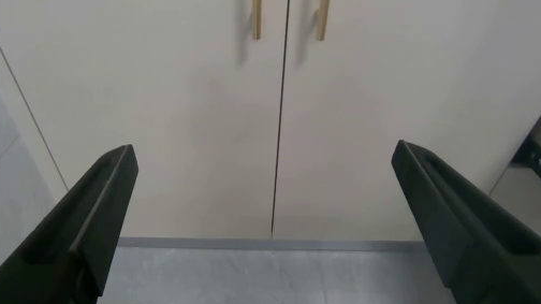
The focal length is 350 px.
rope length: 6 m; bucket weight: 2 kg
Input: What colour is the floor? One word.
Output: Grey
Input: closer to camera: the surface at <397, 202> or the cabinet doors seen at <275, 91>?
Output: the cabinet doors seen at <275, 91>
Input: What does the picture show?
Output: Two pale cabinet doors with light-coloured handles stand above a grey floor, with dark gripper fingers at either side.
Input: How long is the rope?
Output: The rope is 6 m long.
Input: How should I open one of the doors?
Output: Grip its handle and pull gently.
